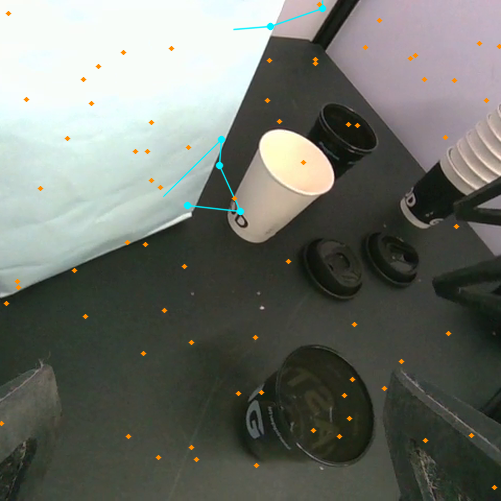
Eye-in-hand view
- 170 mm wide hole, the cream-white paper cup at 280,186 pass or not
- yes
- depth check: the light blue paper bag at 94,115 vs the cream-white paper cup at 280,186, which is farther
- the cream-white paper cup
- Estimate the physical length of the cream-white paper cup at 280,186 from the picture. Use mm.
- 128 mm
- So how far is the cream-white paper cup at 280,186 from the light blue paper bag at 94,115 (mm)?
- 214 mm
